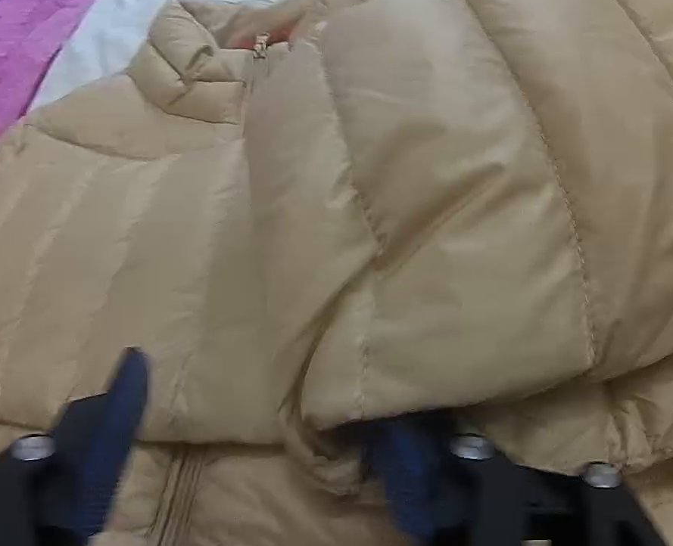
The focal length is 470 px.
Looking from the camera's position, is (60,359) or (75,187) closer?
(60,359)

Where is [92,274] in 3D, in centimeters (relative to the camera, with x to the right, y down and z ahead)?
(-10.5, 0.1, 18.3)

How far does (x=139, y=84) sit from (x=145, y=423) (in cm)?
21.9

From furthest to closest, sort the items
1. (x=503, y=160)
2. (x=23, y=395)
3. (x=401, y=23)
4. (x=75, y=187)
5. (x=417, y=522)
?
(x=75, y=187)
(x=23, y=395)
(x=401, y=23)
(x=503, y=160)
(x=417, y=522)

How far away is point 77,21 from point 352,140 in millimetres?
478

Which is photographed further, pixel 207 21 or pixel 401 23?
pixel 207 21

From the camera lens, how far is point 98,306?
0.173 metres

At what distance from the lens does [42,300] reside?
18.0 cm

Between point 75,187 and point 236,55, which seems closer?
point 75,187

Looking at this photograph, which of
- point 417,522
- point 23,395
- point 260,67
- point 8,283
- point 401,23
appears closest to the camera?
point 417,522

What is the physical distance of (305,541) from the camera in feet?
0.419

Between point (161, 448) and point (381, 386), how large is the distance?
0.338 ft

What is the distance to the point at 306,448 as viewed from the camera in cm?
10.3

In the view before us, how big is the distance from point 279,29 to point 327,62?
166mm

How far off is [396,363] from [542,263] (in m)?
0.036

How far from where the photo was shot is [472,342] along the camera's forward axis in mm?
88

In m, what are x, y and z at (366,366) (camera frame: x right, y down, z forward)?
(0.006, 0.019, 0.093)

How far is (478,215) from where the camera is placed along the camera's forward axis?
0.308ft

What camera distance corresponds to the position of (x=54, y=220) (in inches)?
8.15

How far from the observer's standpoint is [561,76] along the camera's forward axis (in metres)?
0.097

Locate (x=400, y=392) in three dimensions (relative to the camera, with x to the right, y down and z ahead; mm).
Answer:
(13, 23, 90)

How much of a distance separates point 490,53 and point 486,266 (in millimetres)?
56

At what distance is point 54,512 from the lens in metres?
0.058
